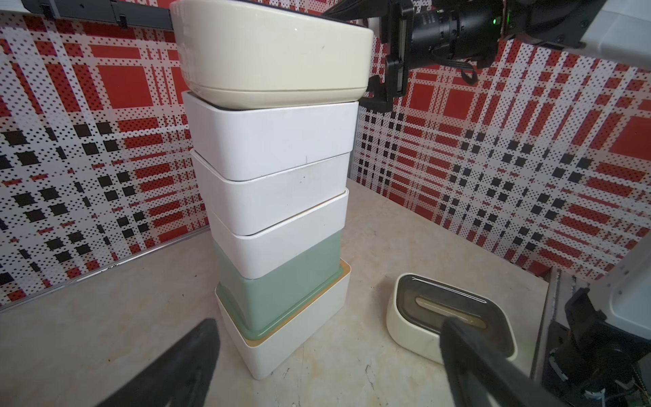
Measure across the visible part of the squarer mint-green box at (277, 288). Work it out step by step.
Real span ≈ 18.8 cm
Opposite edges: (221, 296), (336, 280)
Apparent span = sqrt((336 - 221)^2 + (296 - 280)^2) = 116 px
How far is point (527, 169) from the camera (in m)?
0.587
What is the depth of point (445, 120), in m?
0.690
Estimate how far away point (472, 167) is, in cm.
67.6
